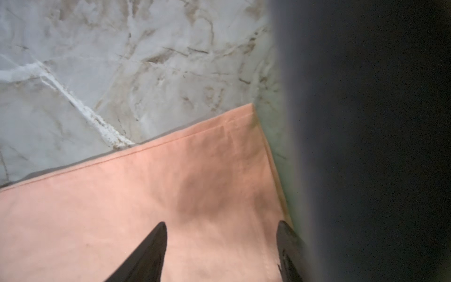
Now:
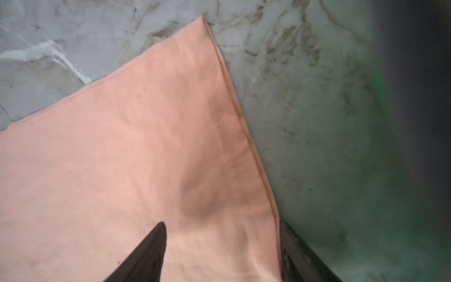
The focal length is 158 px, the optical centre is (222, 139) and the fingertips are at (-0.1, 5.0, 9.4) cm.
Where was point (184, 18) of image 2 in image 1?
[179, 46]
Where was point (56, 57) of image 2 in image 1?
[45, 79]
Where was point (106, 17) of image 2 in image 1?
[99, 40]
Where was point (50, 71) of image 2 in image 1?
[38, 93]
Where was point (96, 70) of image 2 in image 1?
[88, 93]
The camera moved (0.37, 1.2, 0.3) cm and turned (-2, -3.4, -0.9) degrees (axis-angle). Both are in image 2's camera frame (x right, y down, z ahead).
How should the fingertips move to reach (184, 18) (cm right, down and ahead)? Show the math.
In image 1: (179, 46)
Lens distortion: small, but non-square pixels can throw off triangulation
Depth by eye: about 11.5 cm
Right of the camera: about -2.8 cm
Down from the camera: about -8.2 cm
From the fingertips = (right, down, depth) - fingertips = (-2.8, -8.2, 11.5) - (-0.1, 5.0, 9.4) = (-2.7, -13.2, 2.1) cm
Would closing now pinch that exact spot? no
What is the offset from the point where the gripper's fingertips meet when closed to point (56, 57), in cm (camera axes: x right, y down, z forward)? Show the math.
In image 1: (45, 79)
Lens distortion: small, but non-square pixels can throw off triangulation
Depth by eye: about 13.8 cm
Right of the camera: about -14.4 cm
Down from the camera: about -6.7 cm
From the fingertips = (right, down, depth) - fingertips = (-14.4, -6.7, 13.8) - (-0.1, 5.0, 9.4) = (-14.3, -11.7, 4.4) cm
Would closing now pinch that exact spot? no
